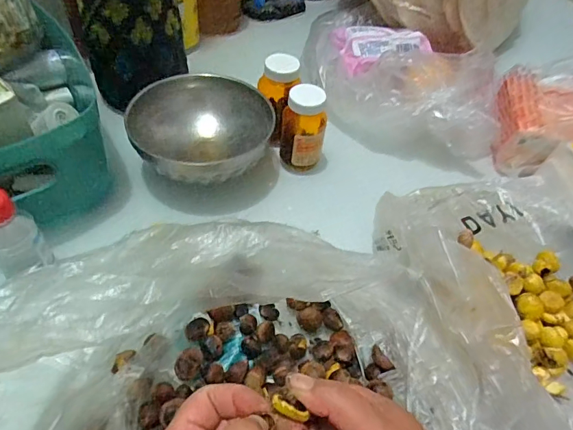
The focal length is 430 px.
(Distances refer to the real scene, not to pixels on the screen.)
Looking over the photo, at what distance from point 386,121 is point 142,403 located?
1.288ft

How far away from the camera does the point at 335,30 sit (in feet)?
2.083

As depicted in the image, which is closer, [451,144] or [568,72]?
[451,144]

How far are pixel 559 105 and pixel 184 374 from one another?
0.502 meters

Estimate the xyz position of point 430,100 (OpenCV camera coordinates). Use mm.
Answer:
(163, -131, 494)

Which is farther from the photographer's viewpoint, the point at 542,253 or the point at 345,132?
the point at 345,132

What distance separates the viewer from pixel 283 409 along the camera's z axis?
239mm

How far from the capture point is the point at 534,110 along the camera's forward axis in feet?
1.661

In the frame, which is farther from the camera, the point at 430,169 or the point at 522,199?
the point at 430,169

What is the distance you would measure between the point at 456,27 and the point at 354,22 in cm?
14.6

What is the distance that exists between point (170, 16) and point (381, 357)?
43.1 cm

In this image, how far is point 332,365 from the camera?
1.169ft

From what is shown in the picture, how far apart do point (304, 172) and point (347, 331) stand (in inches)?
8.52

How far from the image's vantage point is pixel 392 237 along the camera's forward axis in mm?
407

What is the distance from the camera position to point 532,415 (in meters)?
0.293

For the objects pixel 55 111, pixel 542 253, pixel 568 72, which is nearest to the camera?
pixel 55 111

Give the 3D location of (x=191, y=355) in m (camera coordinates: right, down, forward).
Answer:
(-0.075, 0.111, 0.344)

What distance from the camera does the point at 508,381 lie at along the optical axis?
0.297 metres

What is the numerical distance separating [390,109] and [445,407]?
1.078 ft

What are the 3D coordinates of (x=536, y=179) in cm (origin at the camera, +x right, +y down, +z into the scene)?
(28.5, -4.0, 49.6)

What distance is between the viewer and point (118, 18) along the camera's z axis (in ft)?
1.549

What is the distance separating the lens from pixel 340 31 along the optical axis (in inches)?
24.84

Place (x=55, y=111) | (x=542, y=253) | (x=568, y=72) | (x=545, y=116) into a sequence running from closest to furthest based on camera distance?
(x=55, y=111) → (x=542, y=253) → (x=545, y=116) → (x=568, y=72)
